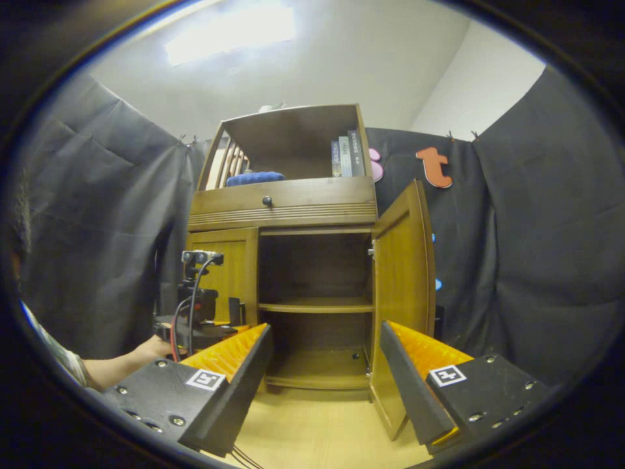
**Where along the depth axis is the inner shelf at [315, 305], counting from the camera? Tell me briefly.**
The depth of the inner shelf at [315, 305] is 54.0 centimetres.

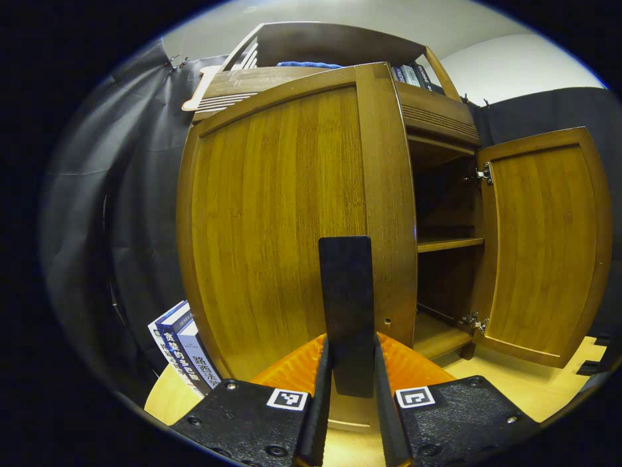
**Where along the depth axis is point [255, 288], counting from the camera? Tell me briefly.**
The depth of point [255, 288] is 17.9 centimetres.

